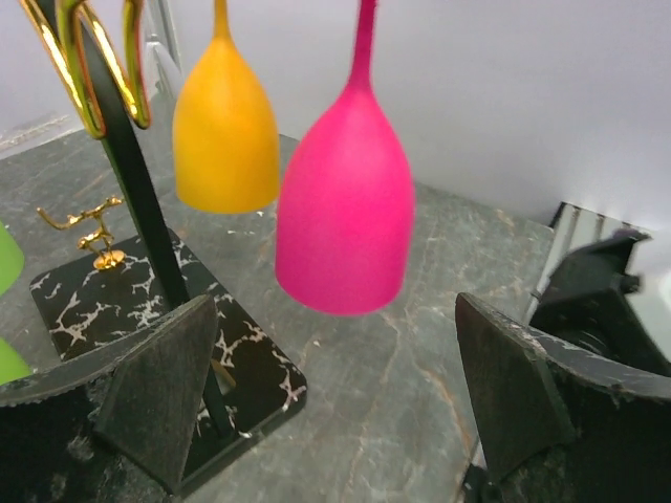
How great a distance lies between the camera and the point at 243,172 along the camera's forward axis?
297 mm

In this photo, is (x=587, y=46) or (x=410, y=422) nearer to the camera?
(x=410, y=422)

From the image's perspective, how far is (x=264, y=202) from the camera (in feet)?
1.059

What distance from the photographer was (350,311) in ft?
0.764

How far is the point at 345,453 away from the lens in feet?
0.973

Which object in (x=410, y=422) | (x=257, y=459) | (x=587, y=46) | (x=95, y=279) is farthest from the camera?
(x=587, y=46)

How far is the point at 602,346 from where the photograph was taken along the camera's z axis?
21.9 cm

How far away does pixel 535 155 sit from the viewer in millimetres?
535

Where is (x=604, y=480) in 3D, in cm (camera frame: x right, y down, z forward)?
(4.4, 3.8, 6.7)

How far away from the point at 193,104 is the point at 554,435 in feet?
0.947

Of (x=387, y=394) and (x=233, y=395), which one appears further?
(x=387, y=394)

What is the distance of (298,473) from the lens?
28.5cm

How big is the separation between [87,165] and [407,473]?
0.572 meters

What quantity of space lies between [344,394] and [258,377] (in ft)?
0.231

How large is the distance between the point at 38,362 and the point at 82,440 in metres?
0.347

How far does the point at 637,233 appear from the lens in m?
0.242

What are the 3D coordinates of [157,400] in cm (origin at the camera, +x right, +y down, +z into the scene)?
(-4.4, 3.6, 9.8)

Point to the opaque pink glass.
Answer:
(346, 200)
